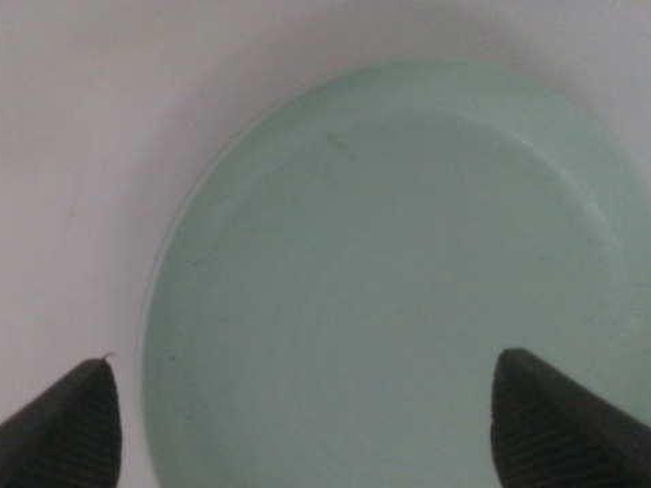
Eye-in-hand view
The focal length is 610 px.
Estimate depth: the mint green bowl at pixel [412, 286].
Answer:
21.6 centimetres.
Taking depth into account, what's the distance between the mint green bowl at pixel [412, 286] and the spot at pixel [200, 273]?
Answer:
7.5 centimetres.
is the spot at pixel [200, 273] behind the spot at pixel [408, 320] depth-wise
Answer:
No.
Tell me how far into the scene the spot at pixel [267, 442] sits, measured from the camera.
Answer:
19.6 centimetres.
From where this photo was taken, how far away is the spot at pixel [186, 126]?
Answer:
19.2 centimetres.
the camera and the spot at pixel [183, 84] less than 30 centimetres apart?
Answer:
Yes.
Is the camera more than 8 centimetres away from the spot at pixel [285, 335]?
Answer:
Yes.
